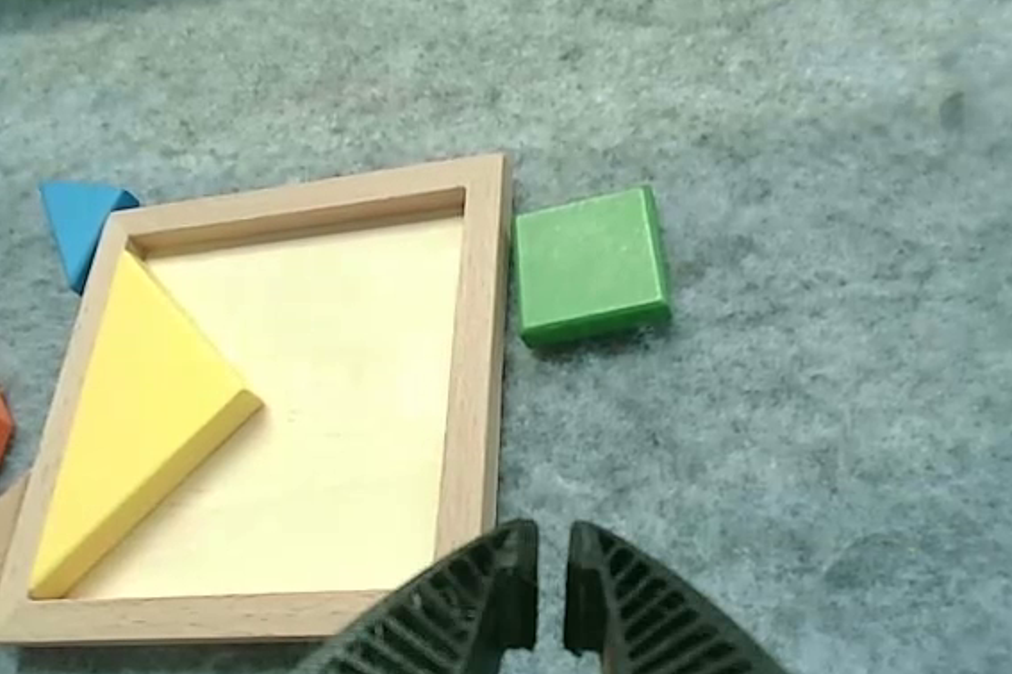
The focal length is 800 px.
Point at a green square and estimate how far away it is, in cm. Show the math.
Position in the image: (589, 255)
Opposite edges: (518, 282), (661, 252)
Apparent span = √((661 − 518)² + (282 − 252)²) = 146 px
True span ≈ 3.4 cm
Distance = focal length × true span / apparent span = 800 × 3.4 / 146 = 18.6 cm
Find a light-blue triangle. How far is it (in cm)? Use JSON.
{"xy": [77, 207], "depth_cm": 23.6}
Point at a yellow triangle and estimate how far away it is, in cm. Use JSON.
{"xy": [165, 400], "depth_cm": 19.7}
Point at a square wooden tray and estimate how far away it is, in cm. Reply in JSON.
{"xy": [343, 284], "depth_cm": 21.1}
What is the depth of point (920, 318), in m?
0.173
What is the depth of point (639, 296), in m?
0.180
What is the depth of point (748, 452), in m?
0.169
